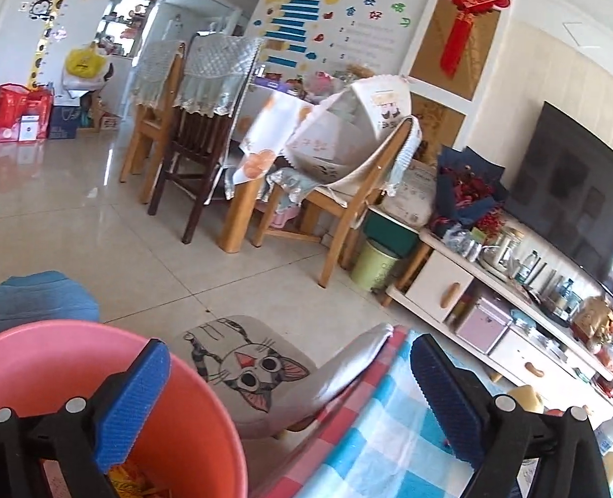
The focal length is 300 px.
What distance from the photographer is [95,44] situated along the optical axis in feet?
6.104

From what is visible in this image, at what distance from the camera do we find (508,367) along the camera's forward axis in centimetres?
119.2

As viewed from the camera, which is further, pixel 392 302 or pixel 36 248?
pixel 392 302

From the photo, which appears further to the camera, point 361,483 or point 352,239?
point 352,239

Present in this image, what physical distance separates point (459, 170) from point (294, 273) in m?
0.999

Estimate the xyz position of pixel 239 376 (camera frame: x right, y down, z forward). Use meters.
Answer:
(-0.118, 0.226, 0.496)

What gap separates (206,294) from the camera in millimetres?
1079

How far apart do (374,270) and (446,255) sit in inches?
16.21

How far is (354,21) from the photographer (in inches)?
65.69

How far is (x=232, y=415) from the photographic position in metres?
0.410

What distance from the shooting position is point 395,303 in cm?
163.9

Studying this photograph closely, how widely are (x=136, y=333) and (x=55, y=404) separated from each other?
693 millimetres

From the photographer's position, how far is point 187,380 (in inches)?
7.58

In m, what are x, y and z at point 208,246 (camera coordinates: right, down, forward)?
(-0.468, -0.013, 1.393)

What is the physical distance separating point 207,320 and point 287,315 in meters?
0.335

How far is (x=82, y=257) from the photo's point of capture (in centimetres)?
93.6

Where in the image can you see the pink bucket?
[23,368]

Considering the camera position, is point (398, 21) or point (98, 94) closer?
point (398, 21)
